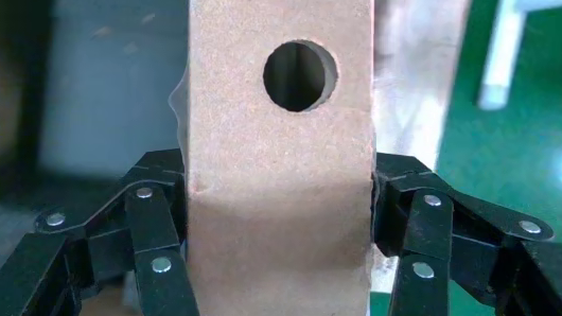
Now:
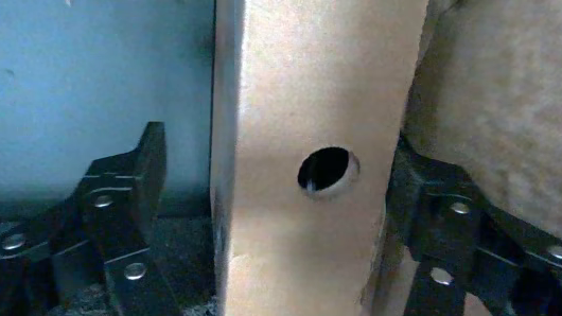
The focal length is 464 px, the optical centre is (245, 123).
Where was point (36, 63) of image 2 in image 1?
[110, 100]
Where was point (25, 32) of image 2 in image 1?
[108, 83]
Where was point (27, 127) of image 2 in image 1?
[97, 134]
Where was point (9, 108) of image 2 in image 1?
[90, 122]
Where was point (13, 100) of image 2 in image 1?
[93, 118]
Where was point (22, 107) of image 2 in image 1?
[97, 123]
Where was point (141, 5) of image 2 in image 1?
[170, 77]
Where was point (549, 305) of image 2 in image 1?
on the gripper
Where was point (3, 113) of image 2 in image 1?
[87, 125]
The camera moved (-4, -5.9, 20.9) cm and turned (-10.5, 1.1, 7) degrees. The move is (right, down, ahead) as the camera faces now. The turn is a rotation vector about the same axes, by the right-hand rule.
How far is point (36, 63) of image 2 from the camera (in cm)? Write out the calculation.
Match in image 1: (110, 100)
Lens distortion: small
With the camera's turn undone = (110, 100) rotated by (10.5, -1.1, -7) degrees = (90, 31)
Parallax in x = 90 − 36 = 54 px
Pixels from centre = 90 − 245 = -155 px
Depth = (focal length × move right − pixels from centre × move ahead) / parallax = (464 × (-4) − (-155) × 20.9) / 54 = (-1856 − (-3239.5)) / 54 = 1383.5 / 54 = 25.6 cm
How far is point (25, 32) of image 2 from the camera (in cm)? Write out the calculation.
Match in image 1: (108, 83)
Lens distortion: small
With the camera's turn undone = (108, 83) rotated by (10.5, -1.1, -7) degrees = (85, 13)
Parallax in x = 85 − 25 = 60 px
Pixels from centre = 85 − 245 = -160 px
Depth = (focal length × move right − pixels from centre × move ahead) / parallax = (464 × (-4) − (-160) × 20.9) / 60 = (-1856 − (-3344)) / 60 = 1488 / 60 = 24.8 cm
